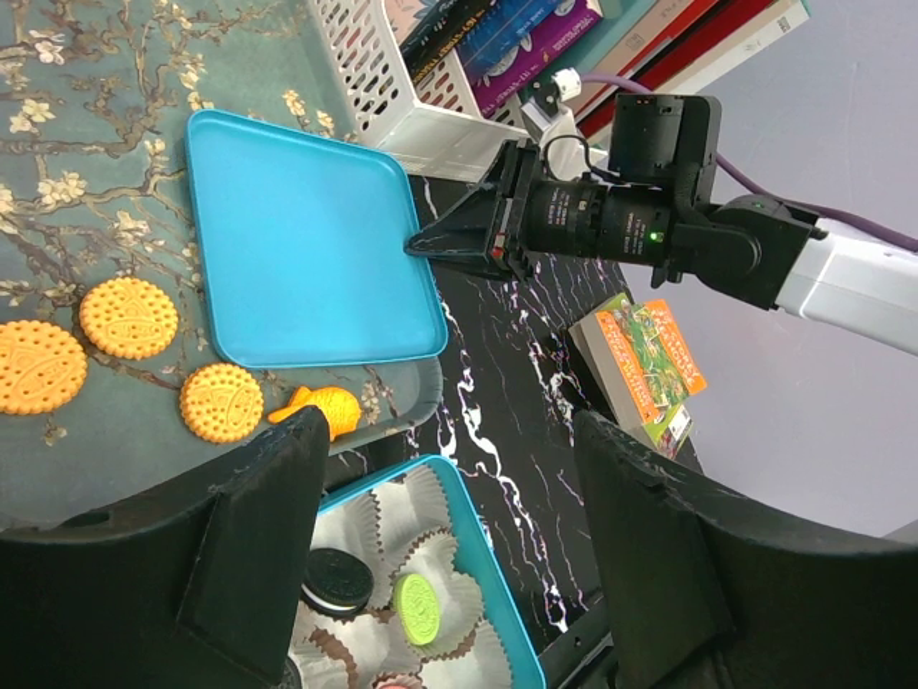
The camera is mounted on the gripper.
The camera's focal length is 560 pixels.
jaw tip to the teal plastic box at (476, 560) distance - 26.9 centimeters
end effector tip to the orange cookie at (43, 359) distance - 24.0 centimeters
